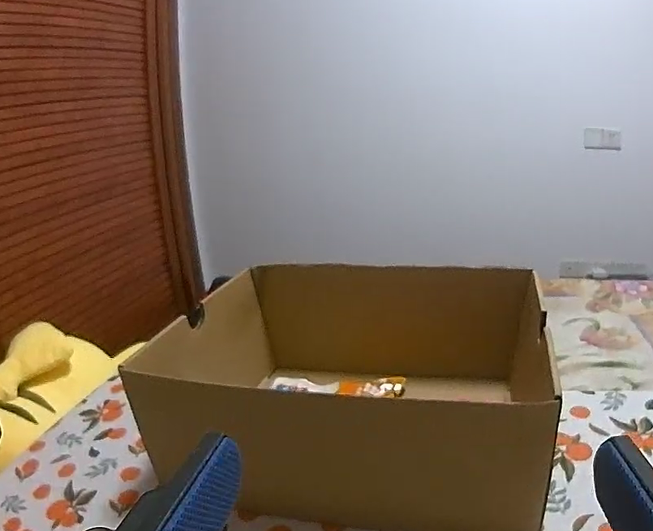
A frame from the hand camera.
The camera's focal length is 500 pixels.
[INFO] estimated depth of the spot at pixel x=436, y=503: 0.30 metres
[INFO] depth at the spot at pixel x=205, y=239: 2.57 metres
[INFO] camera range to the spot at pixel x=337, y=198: 2.30 metres
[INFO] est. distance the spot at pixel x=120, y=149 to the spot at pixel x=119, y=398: 0.86 metres
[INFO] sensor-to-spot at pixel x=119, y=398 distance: 0.55 metres
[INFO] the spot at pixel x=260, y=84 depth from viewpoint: 2.24 metres
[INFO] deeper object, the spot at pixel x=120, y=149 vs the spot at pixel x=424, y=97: The spot at pixel x=424, y=97
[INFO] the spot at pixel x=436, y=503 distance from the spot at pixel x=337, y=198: 2.06 metres
